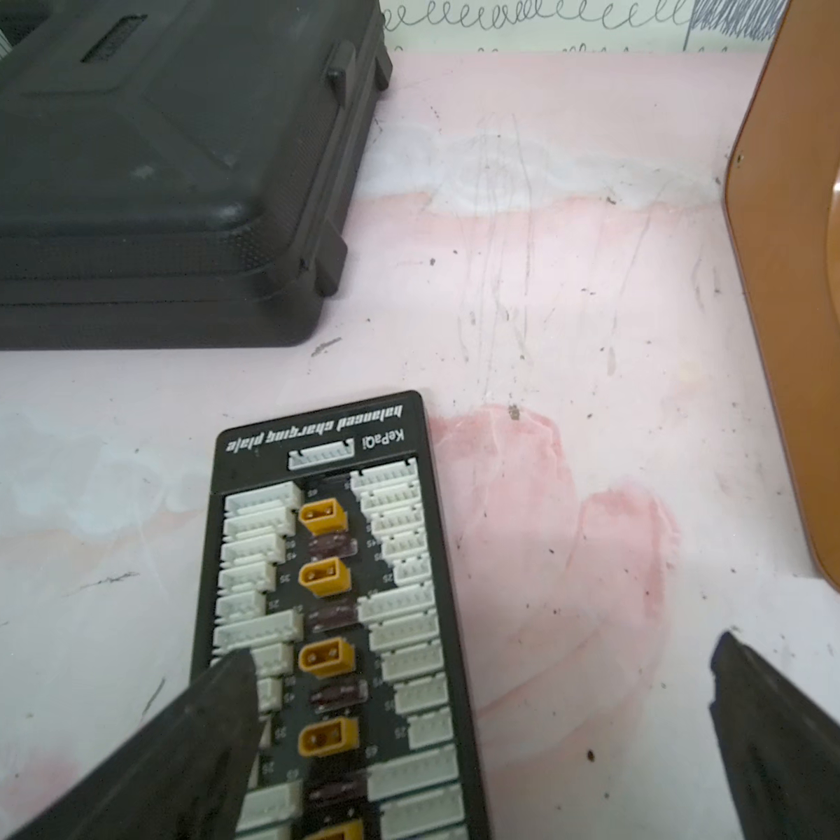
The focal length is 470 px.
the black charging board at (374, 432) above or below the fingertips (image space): Above.
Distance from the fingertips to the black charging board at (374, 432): 7.8cm.
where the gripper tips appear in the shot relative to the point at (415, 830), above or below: Above.
